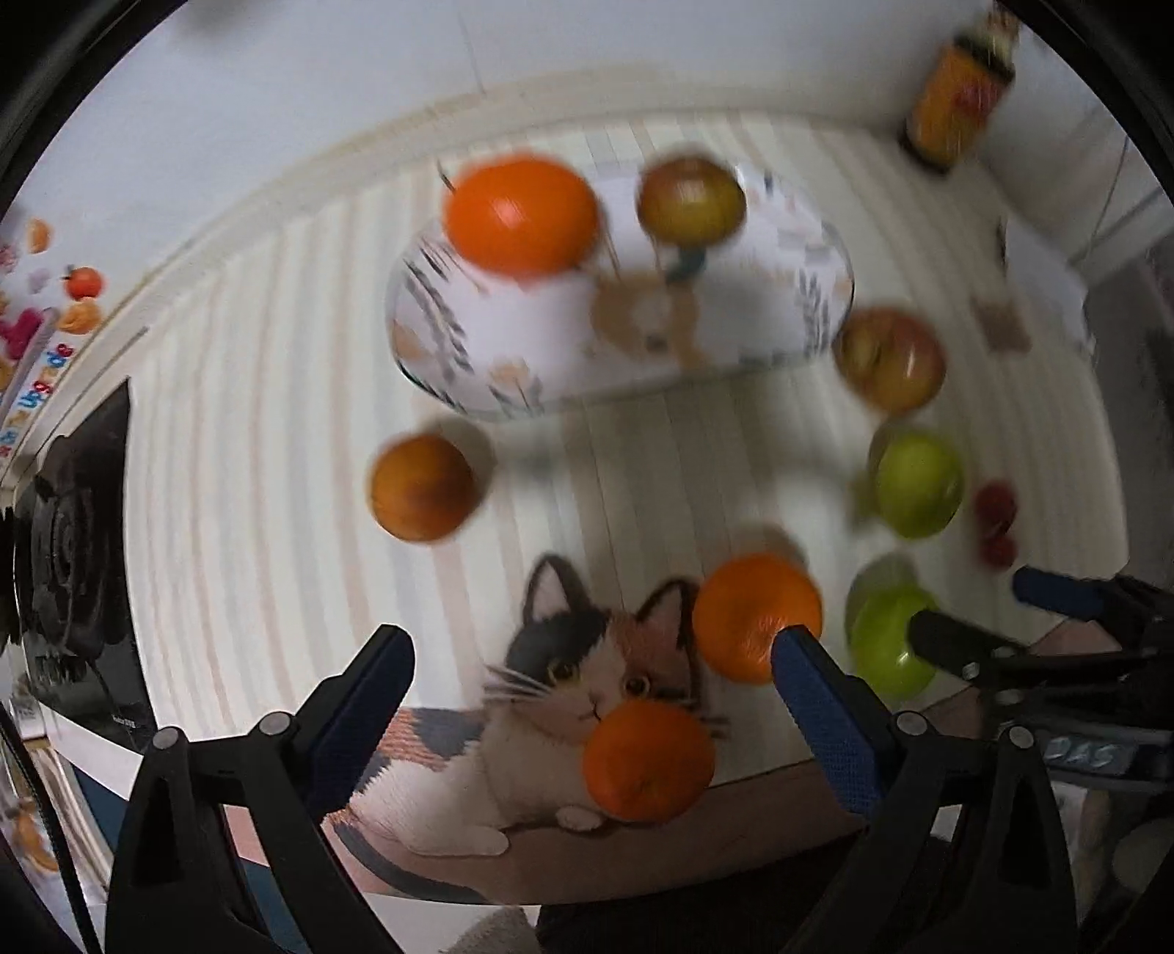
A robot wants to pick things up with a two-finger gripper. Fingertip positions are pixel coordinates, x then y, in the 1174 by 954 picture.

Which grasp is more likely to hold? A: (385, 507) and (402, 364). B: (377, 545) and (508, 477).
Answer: B

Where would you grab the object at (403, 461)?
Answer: [[412, 563], [457, 423]]

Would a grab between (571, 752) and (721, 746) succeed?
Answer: Yes

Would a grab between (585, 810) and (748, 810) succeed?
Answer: No

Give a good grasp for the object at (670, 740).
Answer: [[564, 763], [729, 737]]

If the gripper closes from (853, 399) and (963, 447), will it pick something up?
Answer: No

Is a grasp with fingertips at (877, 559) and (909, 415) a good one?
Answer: No

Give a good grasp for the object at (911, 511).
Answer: [[859, 442], [944, 533]]

